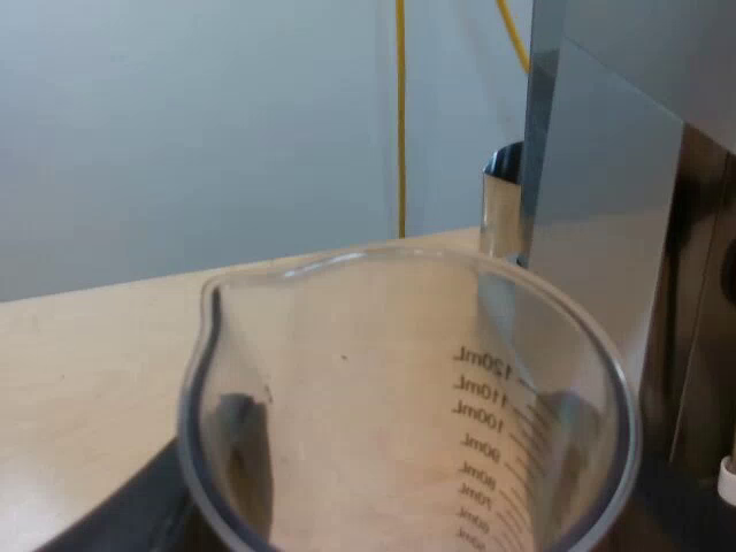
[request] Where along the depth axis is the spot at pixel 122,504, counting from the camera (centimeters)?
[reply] about 8.2 centimeters
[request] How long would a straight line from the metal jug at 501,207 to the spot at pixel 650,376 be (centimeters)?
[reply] about 20.8 centimeters
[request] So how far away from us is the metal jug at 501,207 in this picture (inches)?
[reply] about 17.8 inches
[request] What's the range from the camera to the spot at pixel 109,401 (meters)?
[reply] about 0.439 meters
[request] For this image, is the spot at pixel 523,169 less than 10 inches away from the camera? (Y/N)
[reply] N
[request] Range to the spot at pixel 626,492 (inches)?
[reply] about 3.3 inches
